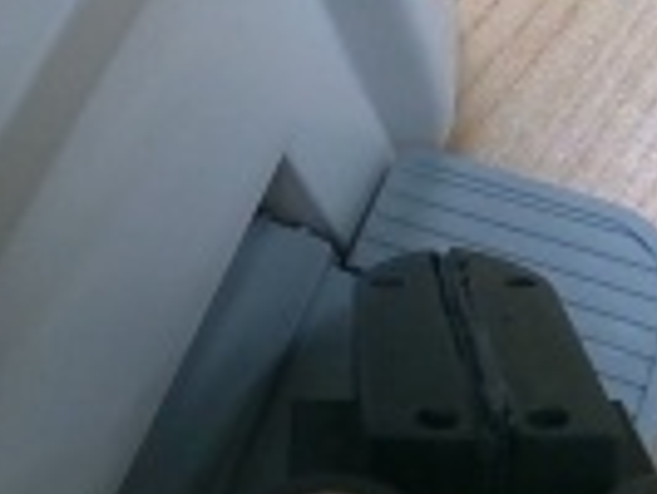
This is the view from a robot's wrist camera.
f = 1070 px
What's the camera depth reading for the spot at pixel (76,486)? [inches] 3.1
What's the camera depth reading for the spot at pixel (318,175)? [inches] 3.9
What's the camera depth reading for the spot at pixel (610,56)? [inches] 5.3
What's the camera depth reading for the spot at pixel (269,106)? [inches] 3.8
What's the camera depth reading for the spot at pixel (46,372)? [inches] 2.9
What's the camera depth reading for the spot at pixel (619,61)? [inches] 5.3
